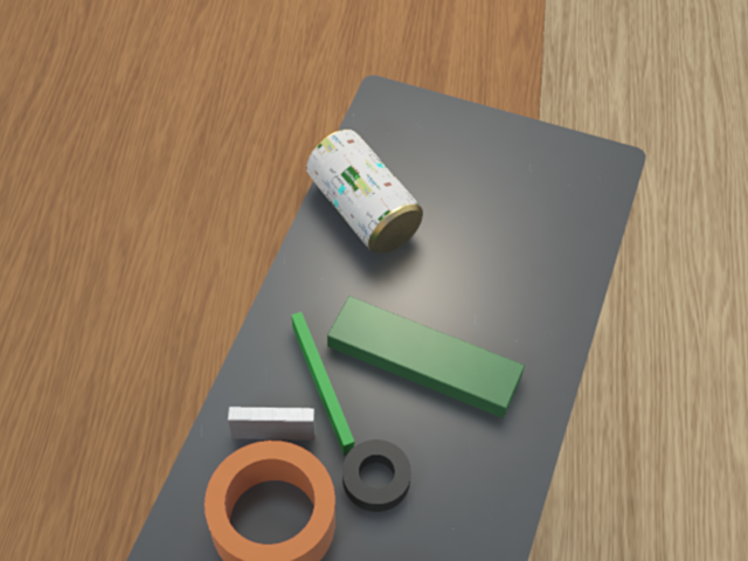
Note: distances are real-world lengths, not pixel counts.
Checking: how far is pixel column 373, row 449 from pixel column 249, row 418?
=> roughly 4.5 inches
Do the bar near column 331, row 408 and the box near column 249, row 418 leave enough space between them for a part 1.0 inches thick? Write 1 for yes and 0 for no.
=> 0
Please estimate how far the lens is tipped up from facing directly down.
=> roughly 32°
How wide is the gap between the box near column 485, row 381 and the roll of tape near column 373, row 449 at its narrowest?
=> roughly 2.9 inches
